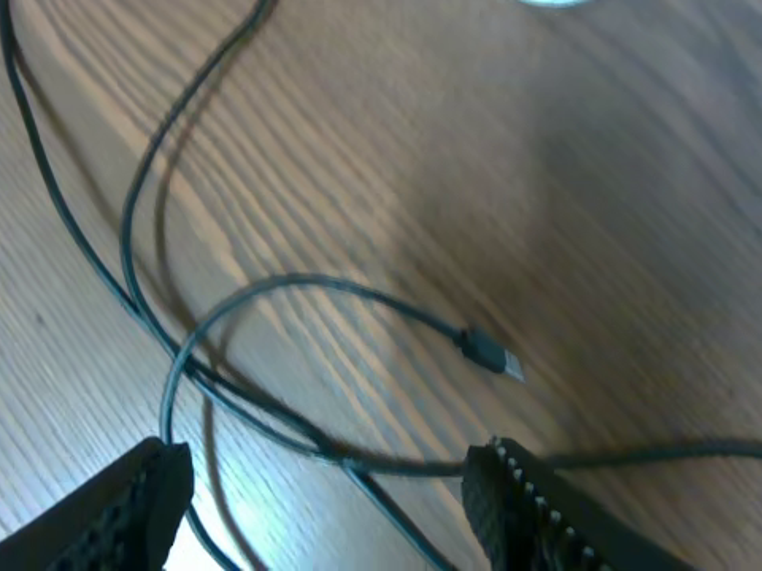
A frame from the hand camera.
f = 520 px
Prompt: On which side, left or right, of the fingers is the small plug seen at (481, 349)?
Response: Right.

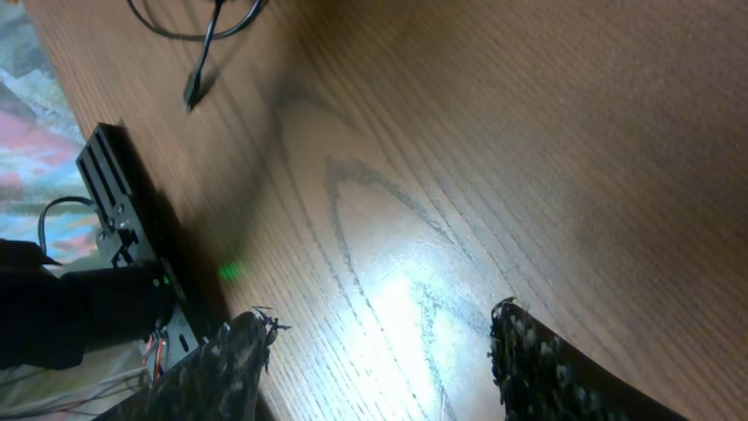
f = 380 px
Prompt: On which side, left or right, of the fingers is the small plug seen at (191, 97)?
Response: Left.

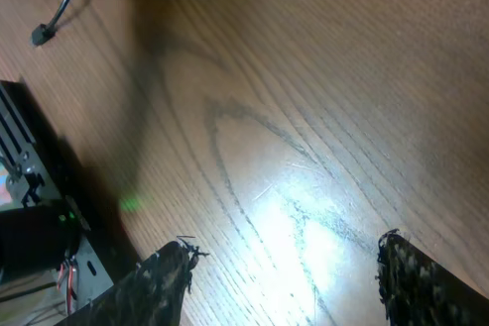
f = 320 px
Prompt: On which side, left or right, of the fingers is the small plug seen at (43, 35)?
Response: Left.

